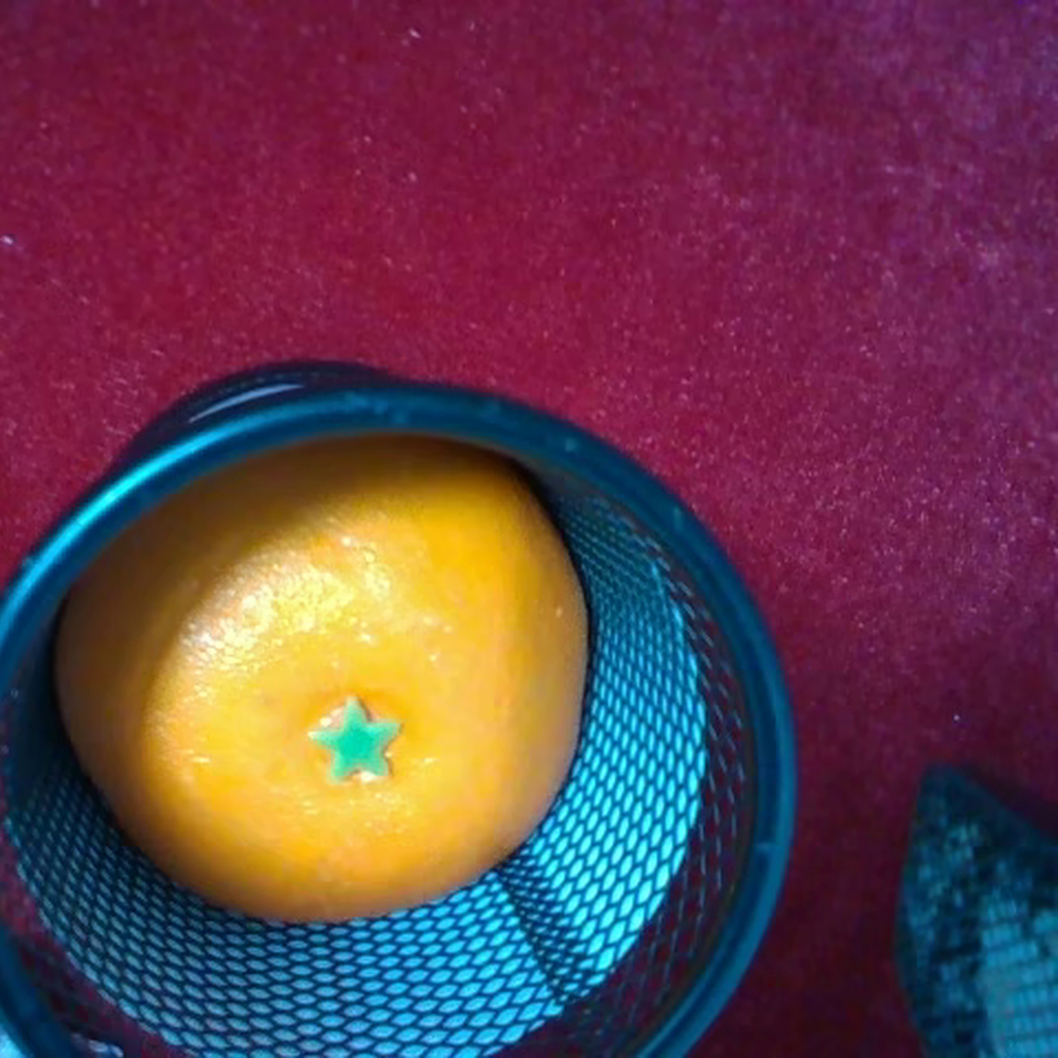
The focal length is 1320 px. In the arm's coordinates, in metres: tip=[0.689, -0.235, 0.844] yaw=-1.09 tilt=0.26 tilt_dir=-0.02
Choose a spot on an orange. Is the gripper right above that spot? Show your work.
Orange: at (320, 662)
Where the gripper would land: (339, 723)
Error right in the picture ≈ -0.003 m
Error up in the picture ≈ 0.008 m
Picture right, in the arm's axes = (cos(yaw), sin(yaw)) = (cos(-1.09), sin(-1.09)) = (0.462, -0.887)
Picture up, in the arm's axes = (-sin(yaw), cos(yaw)) = (0.887, 0.462)
Move = error right × picture right + error up × picture up = -0.003 × (0.462, -0.887) + 0.008 × (0.887, 0.462) = (0.006, 0.006) m
Target = tip + move = (0.689, -0.235) + (0.006, 0.006) = (0.695, -0.229) m
Length of the move = √(0.006² + 0.006²) = 0.008 m
Lined up (within 0.02 m)? 0.008 < 0.02, so yes
